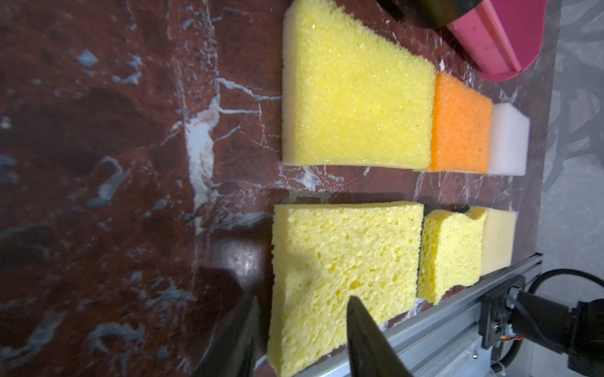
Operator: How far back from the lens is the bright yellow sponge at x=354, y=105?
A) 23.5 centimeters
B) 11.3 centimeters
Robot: B)
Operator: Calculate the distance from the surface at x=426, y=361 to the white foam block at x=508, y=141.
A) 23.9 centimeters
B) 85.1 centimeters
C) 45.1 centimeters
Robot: A)
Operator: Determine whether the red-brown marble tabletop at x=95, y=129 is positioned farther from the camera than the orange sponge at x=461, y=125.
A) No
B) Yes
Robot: A)
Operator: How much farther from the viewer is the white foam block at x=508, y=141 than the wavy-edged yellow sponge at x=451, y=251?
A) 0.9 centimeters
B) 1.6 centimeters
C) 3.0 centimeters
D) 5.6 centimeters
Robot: D)
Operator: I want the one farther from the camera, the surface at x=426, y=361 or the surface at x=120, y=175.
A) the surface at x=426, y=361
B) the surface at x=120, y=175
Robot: A)
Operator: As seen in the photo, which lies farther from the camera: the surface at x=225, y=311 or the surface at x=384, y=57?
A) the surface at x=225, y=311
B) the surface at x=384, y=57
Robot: B)
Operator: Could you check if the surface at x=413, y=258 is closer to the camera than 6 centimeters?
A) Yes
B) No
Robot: B)
